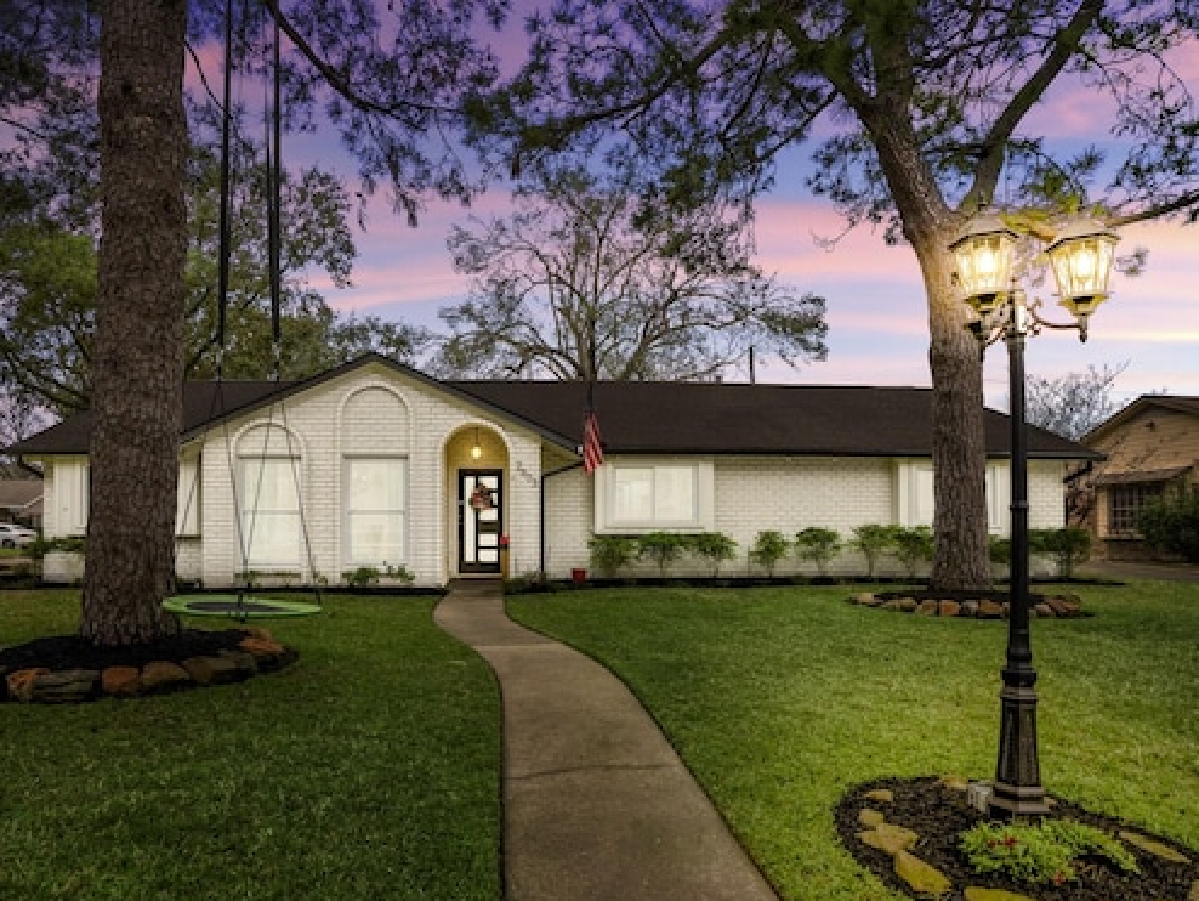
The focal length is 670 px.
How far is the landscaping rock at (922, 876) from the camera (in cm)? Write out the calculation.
Opposite edges: (893, 856), (948, 892)
True size ≈ 28.2 cm
Size in pixels = √((948 − 893)² + (892 − 856)²) = 66 px
Depth = focal length × true size ÷ size in pixels = 670 × 28.2 ÷ 66 = 286.3 cm
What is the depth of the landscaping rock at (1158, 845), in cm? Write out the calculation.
Opposite edges: (1118, 831), (1190, 863)
True size ≈ 36.5 cm
Size in pixels = √((1190 − 1118)² + (863 − 831)²) = 79 px
Depth = focal length × true size ÷ size in pixels = 670 × 36.5 ÷ 79 = 309.6 cm
